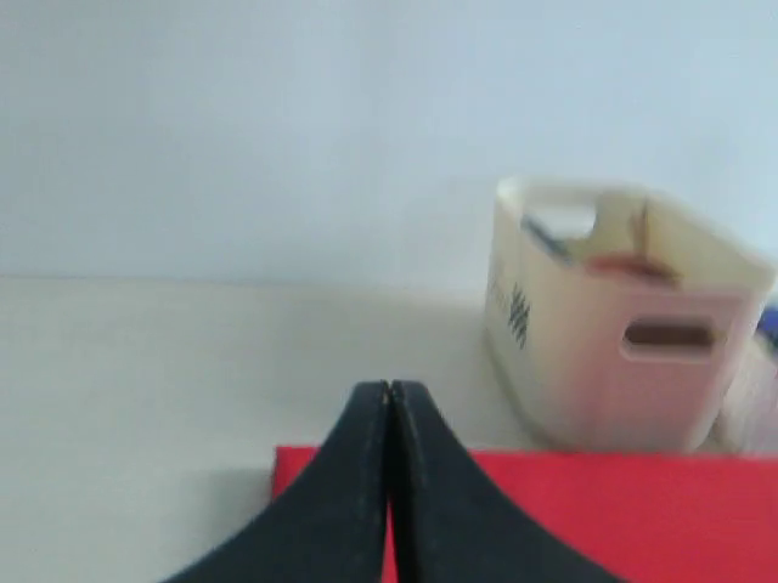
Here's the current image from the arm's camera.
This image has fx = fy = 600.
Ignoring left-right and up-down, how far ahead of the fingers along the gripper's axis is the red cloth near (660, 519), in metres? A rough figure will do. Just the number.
0.22
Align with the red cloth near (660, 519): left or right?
right
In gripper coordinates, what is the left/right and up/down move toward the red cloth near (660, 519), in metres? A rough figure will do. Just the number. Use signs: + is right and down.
0.18, 0.23
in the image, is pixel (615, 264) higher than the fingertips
yes
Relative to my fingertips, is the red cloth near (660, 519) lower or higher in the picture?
lower
